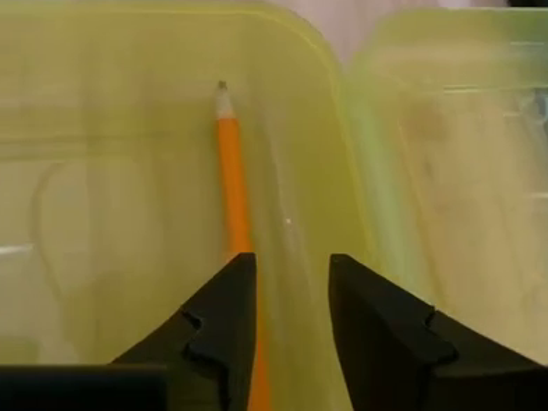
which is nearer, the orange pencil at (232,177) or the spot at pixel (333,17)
The nearer one is the orange pencil at (232,177).
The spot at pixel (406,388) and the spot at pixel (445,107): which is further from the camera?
I think the spot at pixel (445,107).
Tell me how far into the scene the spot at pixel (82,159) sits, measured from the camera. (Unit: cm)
I'd estimate 13.7 cm.
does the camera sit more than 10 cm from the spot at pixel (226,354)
No.
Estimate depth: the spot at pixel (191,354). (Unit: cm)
Depth: 6.0 cm.
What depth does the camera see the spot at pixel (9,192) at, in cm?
Somewhere near 12.8 cm.
